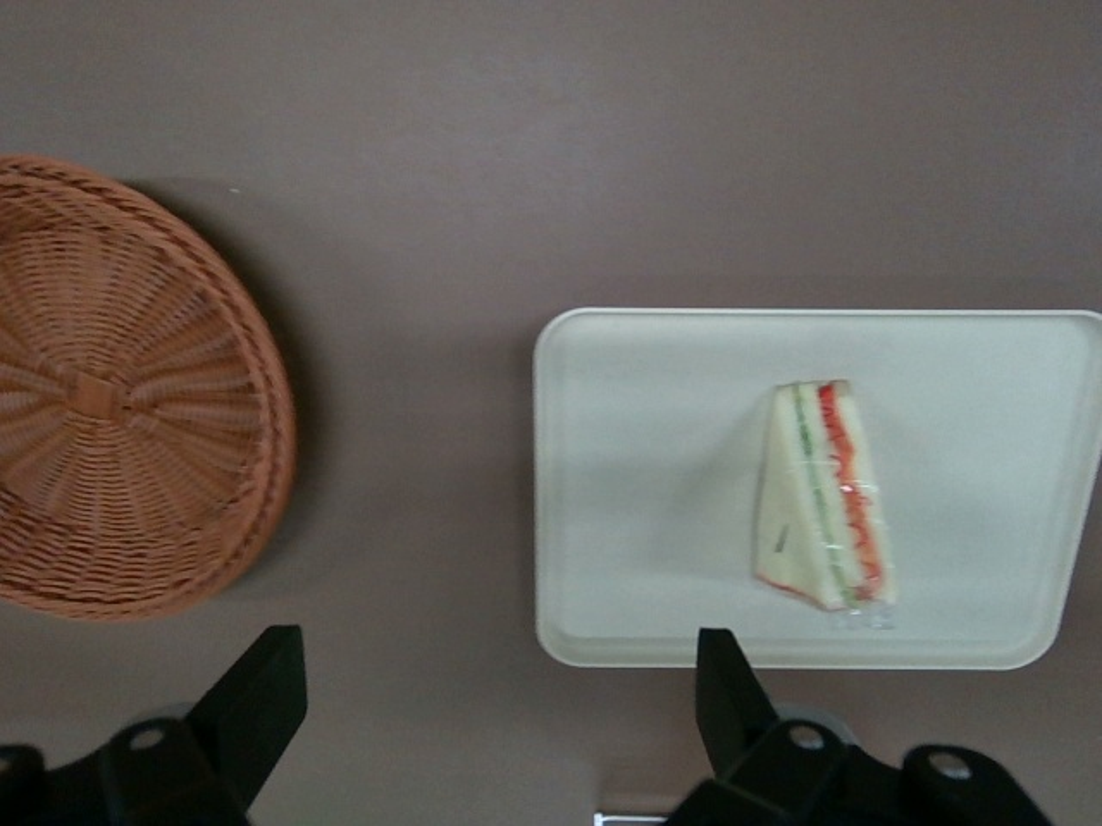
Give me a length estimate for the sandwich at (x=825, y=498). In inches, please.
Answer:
5.7
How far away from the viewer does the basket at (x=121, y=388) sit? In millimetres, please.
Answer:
443
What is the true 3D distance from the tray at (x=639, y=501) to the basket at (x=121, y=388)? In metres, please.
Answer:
0.358
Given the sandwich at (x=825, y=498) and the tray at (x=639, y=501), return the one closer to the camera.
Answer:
sandwich
